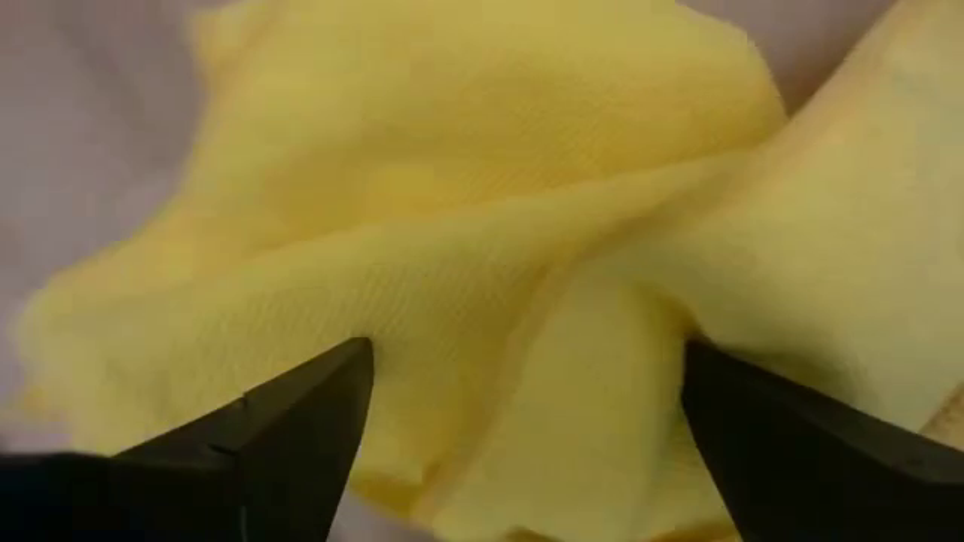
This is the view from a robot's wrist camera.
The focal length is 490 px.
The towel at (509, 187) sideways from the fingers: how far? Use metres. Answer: left 0.005
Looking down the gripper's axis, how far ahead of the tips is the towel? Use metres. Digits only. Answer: 0.016
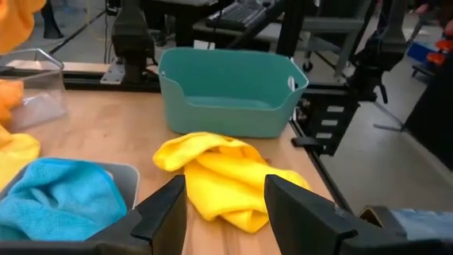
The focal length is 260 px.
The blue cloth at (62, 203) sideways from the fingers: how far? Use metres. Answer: left 0.154
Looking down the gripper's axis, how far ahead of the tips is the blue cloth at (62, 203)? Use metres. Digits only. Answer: 0.130
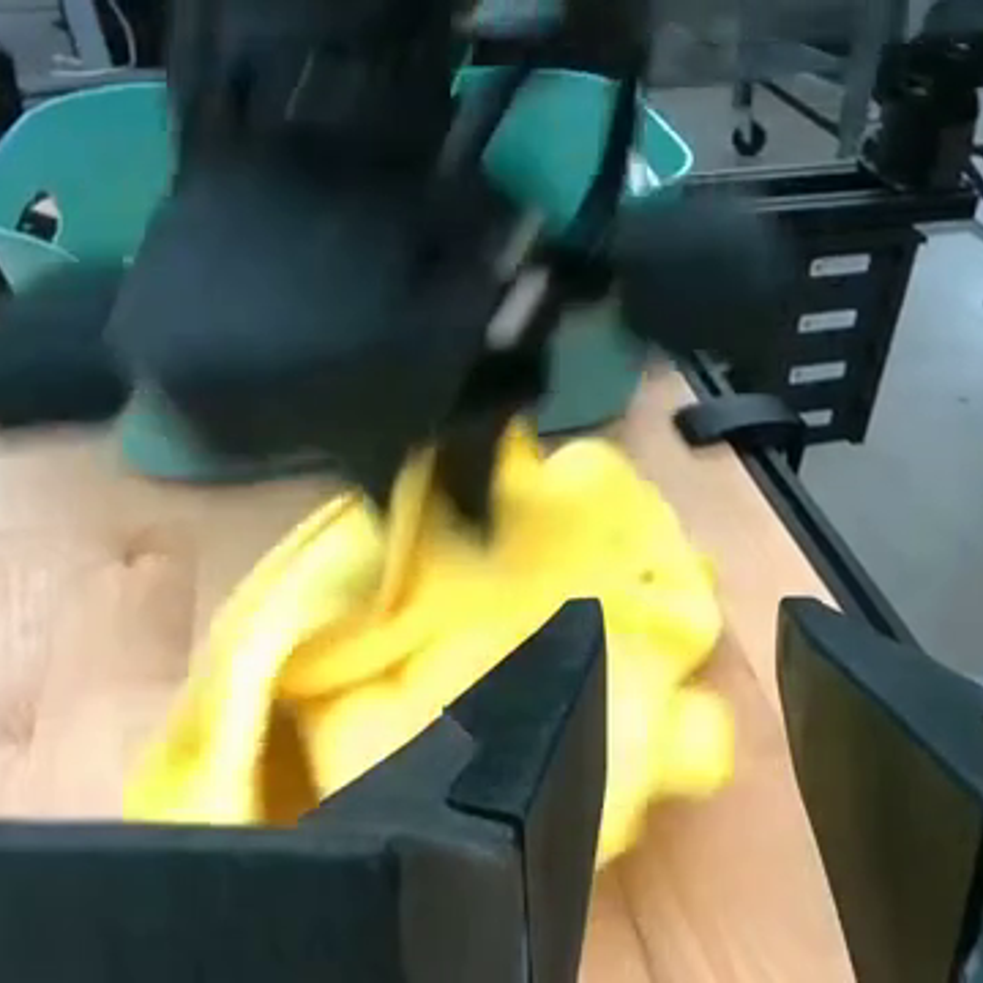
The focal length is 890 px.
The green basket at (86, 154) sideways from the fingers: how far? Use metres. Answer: left 0.250
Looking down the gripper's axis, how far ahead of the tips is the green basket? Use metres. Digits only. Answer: 0.330
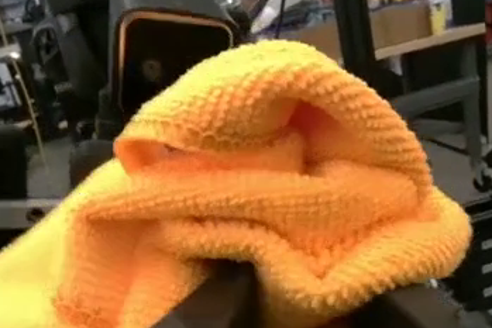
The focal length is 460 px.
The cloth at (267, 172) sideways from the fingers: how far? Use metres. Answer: left 0.009
